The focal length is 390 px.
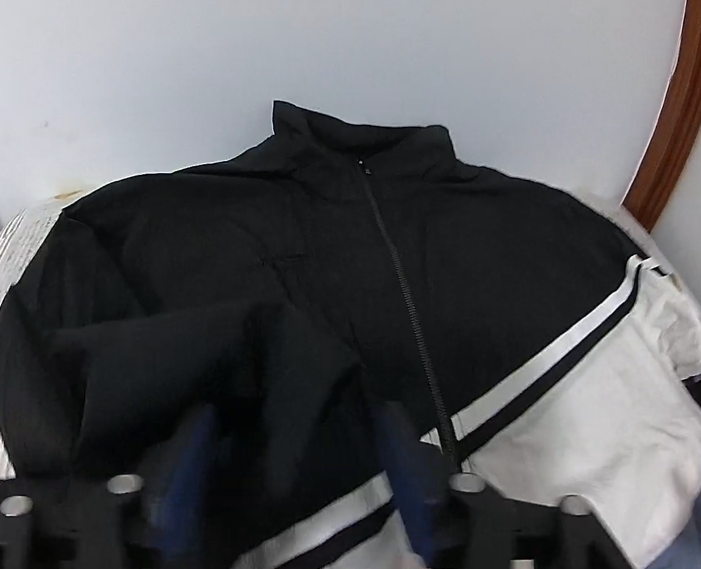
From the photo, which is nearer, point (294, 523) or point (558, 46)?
point (294, 523)

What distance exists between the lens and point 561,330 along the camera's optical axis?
271 millimetres

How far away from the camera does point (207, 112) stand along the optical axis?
1.111 feet

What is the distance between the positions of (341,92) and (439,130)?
0.369 feet

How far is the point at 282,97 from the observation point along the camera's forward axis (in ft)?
1.137

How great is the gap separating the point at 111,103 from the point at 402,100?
0.976 ft

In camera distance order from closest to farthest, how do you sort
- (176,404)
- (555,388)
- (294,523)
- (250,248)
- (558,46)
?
(176,404)
(294,523)
(555,388)
(250,248)
(558,46)

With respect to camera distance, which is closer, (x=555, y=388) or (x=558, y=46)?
(x=555, y=388)

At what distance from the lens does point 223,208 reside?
304 millimetres

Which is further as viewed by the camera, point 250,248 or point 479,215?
point 479,215

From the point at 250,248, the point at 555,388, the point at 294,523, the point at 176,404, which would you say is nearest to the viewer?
the point at 176,404

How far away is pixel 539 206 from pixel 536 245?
63 mm

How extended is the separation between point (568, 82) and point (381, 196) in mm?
300

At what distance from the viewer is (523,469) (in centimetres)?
19.2

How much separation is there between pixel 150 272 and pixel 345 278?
13.9 centimetres

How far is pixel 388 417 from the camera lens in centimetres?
10.4

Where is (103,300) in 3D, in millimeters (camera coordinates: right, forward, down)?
(-160, 214, 8)

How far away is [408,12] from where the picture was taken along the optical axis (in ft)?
0.996

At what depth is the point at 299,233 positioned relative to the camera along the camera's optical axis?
0.302 m

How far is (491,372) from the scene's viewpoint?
0.777ft

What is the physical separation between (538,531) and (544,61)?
0.466 m

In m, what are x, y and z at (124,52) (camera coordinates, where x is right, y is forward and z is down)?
(-0.201, 0.269, -0.226)

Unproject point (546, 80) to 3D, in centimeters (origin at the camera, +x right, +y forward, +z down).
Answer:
(24.3, 37.2, -24.2)
